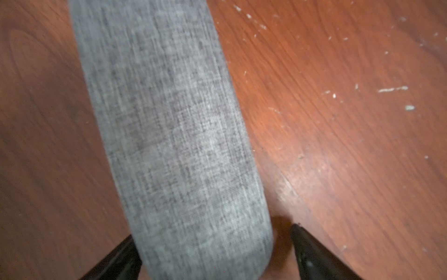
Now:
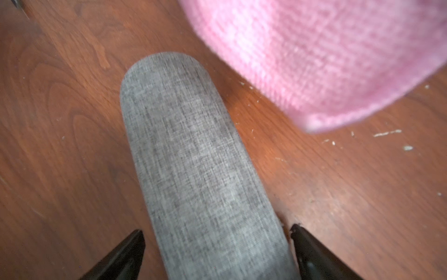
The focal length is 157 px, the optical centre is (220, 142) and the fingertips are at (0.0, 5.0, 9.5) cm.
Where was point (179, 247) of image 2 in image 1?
[140, 194]
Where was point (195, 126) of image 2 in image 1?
[172, 48]
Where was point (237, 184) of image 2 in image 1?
[218, 131]
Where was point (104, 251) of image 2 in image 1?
[68, 199]
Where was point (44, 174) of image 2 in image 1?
out of view
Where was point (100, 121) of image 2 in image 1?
[48, 42]
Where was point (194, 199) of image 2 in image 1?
[163, 143]
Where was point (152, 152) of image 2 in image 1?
[110, 75]
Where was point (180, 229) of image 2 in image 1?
[143, 175]
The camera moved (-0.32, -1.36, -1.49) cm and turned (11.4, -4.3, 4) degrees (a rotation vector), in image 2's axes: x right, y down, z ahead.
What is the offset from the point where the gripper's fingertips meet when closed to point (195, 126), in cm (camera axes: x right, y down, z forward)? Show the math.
In image 1: (172, 48)
Lens distortion: small
Without the rotation = (172, 48) rotated by (-11.4, 4.3, -4) degrees = (184, 90)
Parallax in y = 90 - 126 = -36 px
Pixels from centre = 90 - 142 = -52 px
Depth = (focal length * move down - pixels from centre * move ahead) / parallax = (157 * (-1.36) - (-52) * (-1.49)) / (-36) = (-213.52 - 77.48) / (-36) = -291 / (-36) = 8.1 cm
Right of the camera = (x - centre x) * depth / focal length = (195 - 220) * 8.1 / 157 = -1.3 cm
Down from the camera = (y - centre y) * depth / focal length = (126 - 142) * 8.1 / 157 = -0.8 cm
Offset = (right, down, depth) - fingertips = (-1.3, -0.8, 8.1) - (0.0, 5.0, 9.5) = (-1.3, -5.8, -1.4) cm
Between the fingers? no
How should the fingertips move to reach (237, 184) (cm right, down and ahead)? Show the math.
In image 1: (218, 131)
Lens distortion: small, but non-square pixels can throw off triangulation
Depth by eye ~ 8.3 cm
Right of the camera ~ 0.9 cm
Down from the camera ~ 2.0 cm
Offset = (right, down, depth) - fingertips = (0.9, 2.0, 8.3) - (0.0, 5.0, 9.5) = (0.9, -3.0, -1.2) cm
Between the fingers? no
